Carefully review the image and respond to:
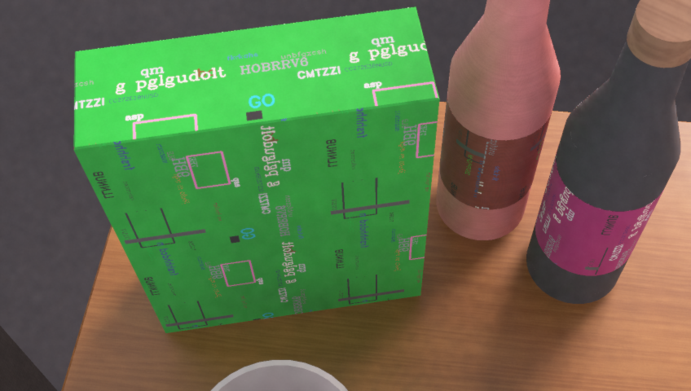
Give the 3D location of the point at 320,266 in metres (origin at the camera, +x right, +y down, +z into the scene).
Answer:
(-0.014, 0.041, 0.526)

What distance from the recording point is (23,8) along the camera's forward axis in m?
1.930

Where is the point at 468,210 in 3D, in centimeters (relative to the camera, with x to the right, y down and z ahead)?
(7.7, 0.9, 57.3)

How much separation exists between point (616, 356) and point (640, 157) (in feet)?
0.533

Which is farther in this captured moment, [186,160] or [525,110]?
[525,110]

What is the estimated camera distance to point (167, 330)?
56.8 centimetres

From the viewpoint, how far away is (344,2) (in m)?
1.912

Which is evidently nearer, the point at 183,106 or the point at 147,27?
the point at 183,106

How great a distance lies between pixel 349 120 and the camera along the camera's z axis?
0.409m

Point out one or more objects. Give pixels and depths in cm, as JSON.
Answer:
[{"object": "box", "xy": [265, 164], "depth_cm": 42.9}]

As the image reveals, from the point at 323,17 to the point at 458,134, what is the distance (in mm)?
1419

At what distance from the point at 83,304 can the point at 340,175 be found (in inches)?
48.01

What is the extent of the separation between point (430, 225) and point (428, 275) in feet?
0.124

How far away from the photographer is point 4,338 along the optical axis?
4.011ft

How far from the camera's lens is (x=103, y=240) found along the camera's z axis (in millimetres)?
1628

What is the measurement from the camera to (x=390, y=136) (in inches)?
16.72

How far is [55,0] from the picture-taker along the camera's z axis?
1.940 metres

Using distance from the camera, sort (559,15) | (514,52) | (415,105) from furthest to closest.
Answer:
(559,15) > (514,52) > (415,105)
